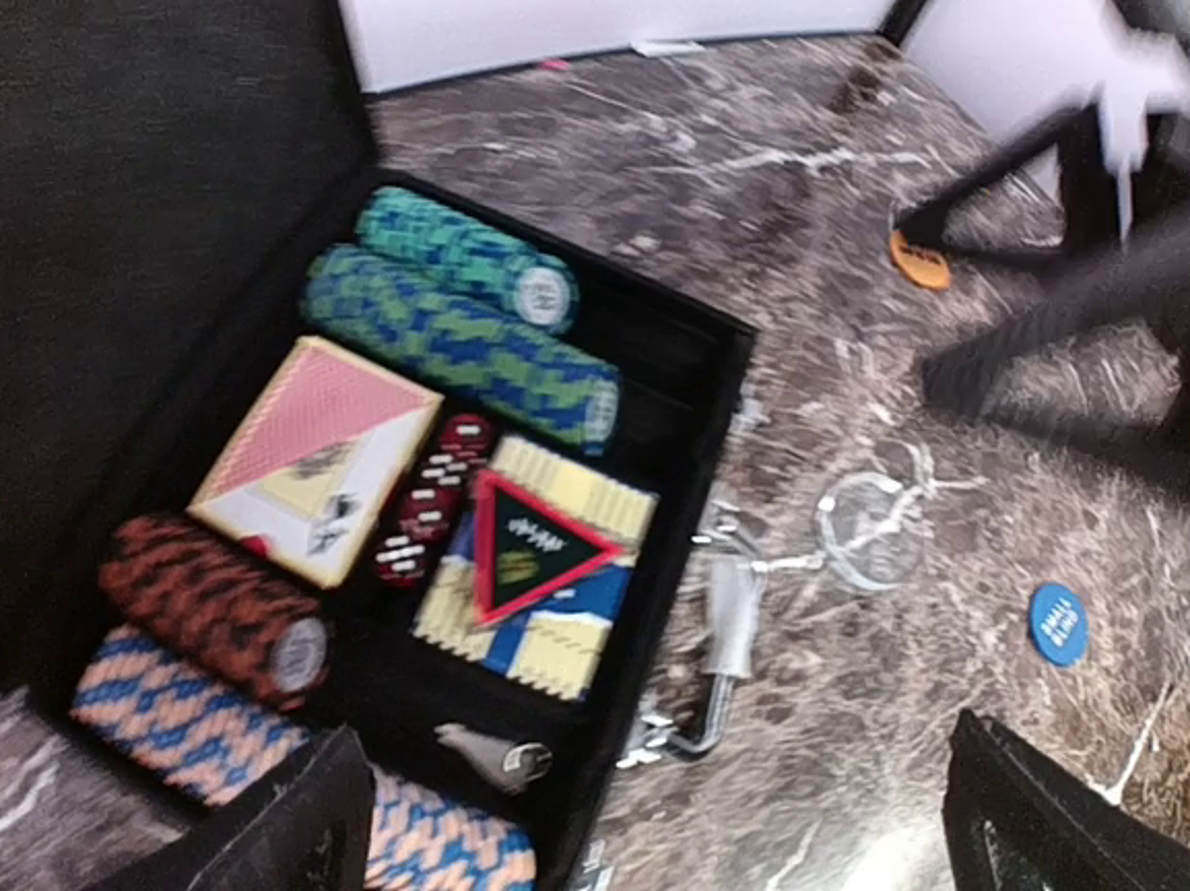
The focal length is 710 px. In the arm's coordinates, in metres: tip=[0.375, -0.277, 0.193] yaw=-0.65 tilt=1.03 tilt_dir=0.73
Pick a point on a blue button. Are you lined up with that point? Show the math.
Blue button: at (1061, 632)
Where the gripper would land if it went straight down: (519, 793)
Gap right in the picture ≈ 0.294 m
Gap up in the picture ≈ 0.066 m
Picture right, in the arm's axes = (cos(yaw), sin(yaw)) = (cos(-0.65), sin(-0.65)) = (0.796, -0.605)
Picture up, in the arm's axes = (-sin(yaw), cos(yaw)) = (0.605, 0.796)
Move = gap right * picture right + gap up * picture up = 0.294 * (0.796, -0.605) + 0.066 * (0.605, 0.796) = (0.274, -0.125) m
New position = tip + move = (0.375, -0.277) + (0.274, -0.125) = (0.649, -0.402) m
Distance to move = sqrt(0.274^2 + (-0.125)^2) = 0.301 m
Lined up (within 0.02 m)? 0.301 >= 0.02, so no
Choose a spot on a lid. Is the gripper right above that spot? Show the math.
Lid: at (180, 102)
Where the gripper would land if it went straight down: (519, 793)
Gap right in the picture ≈ -0.161 m
Gap up in the picture ≈ 0.199 m
Picture right, in the arm's axes = (cos(yaw), sin(yaw)) = (cos(-0.65), sin(-0.65)) = (0.796, -0.605)
Picture up, in the arm's axes = (-sin(yaw), cos(yaw)) = (0.605, 0.796)
Move = gap right * picture right + gap up * picture up = -0.161 * (0.796, -0.605) + 0.199 * (0.605, 0.796) = (-0.008, 0.256) m
New position = tip + move = (0.375, -0.277) + (-0.008, 0.256) = (0.367, -0.021) m
Distance to move = sqrt((-0.008)^2 + 0.256^2) = 0.256 m
Lined up (within 0.02 m)? 0.256 >= 0.02, so no
